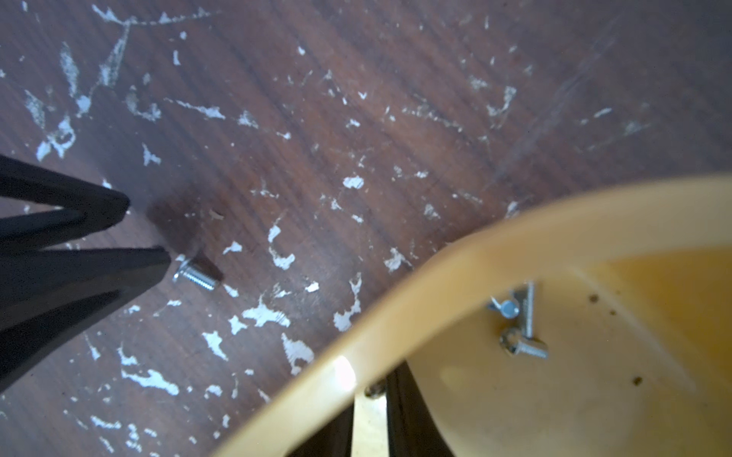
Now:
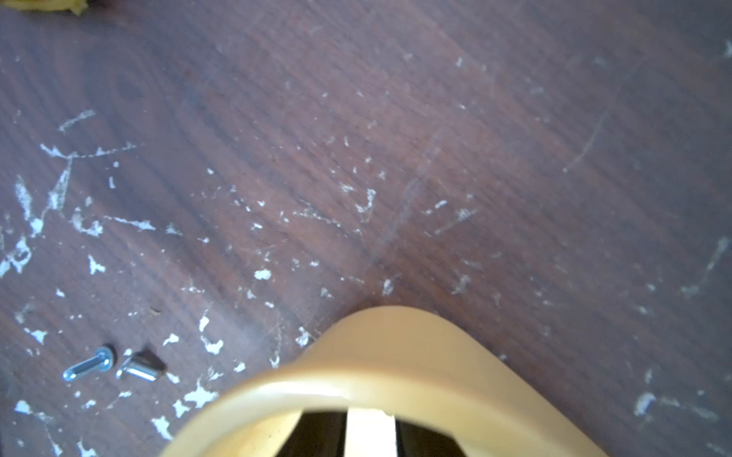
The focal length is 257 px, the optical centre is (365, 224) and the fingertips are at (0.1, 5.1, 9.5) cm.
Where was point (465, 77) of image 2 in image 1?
out of view
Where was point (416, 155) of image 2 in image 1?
[580, 47]
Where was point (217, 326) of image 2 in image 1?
[289, 238]
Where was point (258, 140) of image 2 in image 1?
[369, 14]
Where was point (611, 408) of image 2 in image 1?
out of view
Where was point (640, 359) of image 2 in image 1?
out of view
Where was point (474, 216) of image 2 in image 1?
[645, 131]
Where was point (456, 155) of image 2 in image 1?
[637, 50]
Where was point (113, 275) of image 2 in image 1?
[169, 168]
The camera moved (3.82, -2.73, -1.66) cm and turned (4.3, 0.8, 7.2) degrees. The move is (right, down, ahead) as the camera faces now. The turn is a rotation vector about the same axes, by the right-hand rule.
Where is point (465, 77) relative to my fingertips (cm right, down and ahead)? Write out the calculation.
Same point in image 1: out of view, so can't triangulate
Depth ≈ 9.4 cm
Right of the camera ≈ 3.7 cm
Down from the camera ≈ -5.0 cm
From the fingertips = (right, down, depth) − fingertips = (3.7, -5.0, 9.4) − (0.1, 5.1, 9.5) = (3.6, -10.1, -0.1) cm
Would closing now pinch that exact spot? no
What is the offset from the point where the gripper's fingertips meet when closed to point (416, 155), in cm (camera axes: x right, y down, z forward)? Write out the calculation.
Same point in image 1: (580, 47)
Lens distortion: small
With the camera's turn undone = (580, 47) rotated by (-4.3, -0.8, -7.2) degrees = (542, 52)
Disparity in x = 542 − 416 = 126 px
Pixels from centre = 542 − 365 = 177 px
Depth = (focal length × move right − pixels from centre × move ahead) ÷ disparity = (257 × 3.82 − 177 × (-1.66)) ÷ 126 = (981.74 − (-293.82)) ÷ 126 = 1275.56 ÷ 126 = 10.1 cm
Right of the camera ≈ 2.0 cm
Down from the camera ≈ -2.5 cm
From the fingertips = (right, down, depth) − fingertips = (2.0, -2.5, 10.1) − (0.1, 5.1, 9.5) = (1.9, -7.6, 0.6) cm
Would closing now pinch that exact spot? no
